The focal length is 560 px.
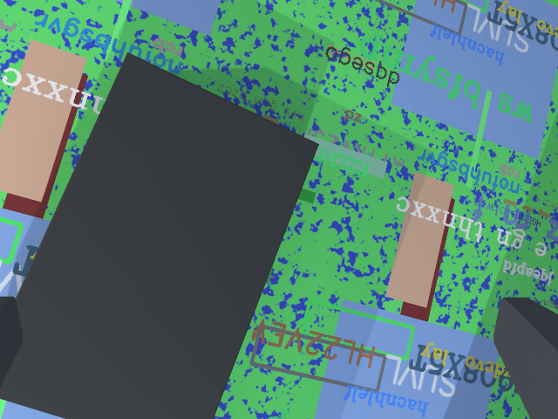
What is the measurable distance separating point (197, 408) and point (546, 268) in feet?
0.85

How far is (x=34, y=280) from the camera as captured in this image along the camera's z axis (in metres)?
0.27

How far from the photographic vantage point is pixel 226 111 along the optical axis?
0.975 ft

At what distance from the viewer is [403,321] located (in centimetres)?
36.1

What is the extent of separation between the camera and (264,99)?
34.1 centimetres

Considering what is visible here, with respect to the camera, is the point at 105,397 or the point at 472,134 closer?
the point at 105,397

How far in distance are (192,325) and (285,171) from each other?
9.5cm

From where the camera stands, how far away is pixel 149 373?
0.28 meters

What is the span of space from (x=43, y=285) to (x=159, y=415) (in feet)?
0.28

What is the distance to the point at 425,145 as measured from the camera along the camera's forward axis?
37.3cm

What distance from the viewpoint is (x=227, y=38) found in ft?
1.10

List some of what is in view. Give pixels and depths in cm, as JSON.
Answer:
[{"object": "box", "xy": [155, 254], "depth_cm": 28.3}]

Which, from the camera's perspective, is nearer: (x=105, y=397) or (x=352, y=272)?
(x=105, y=397)

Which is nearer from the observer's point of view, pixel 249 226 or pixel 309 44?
pixel 249 226

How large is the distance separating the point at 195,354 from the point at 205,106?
0.421 feet

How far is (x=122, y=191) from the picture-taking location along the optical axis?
28.0 cm

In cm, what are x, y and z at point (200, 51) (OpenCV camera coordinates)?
(-4.6, -9.3, 33.1)

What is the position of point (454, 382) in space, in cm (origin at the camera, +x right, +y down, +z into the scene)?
(11.5, 11.3, 37.0)
